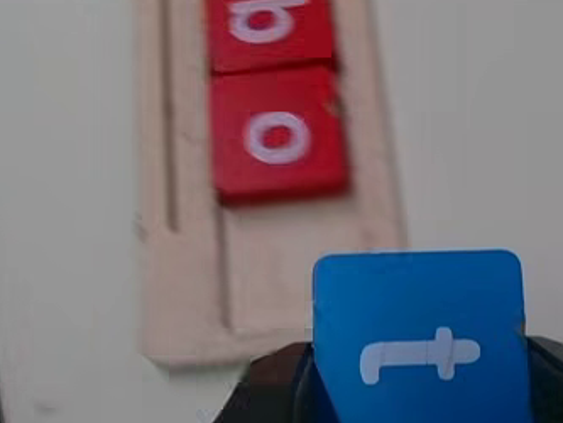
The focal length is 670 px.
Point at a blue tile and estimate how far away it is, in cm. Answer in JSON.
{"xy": [420, 347], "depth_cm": 9.5}
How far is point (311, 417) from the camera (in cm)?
9.1
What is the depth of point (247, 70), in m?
0.161
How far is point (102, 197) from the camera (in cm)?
16.0
